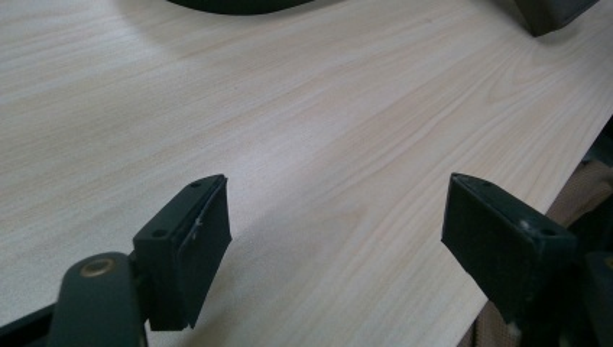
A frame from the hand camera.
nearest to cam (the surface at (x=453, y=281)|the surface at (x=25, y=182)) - The surface at (x=25, y=182)
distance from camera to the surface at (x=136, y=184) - 0.131m
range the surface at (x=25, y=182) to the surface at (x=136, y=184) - 0.039m
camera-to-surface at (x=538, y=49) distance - 0.274m
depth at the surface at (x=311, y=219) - 0.145m
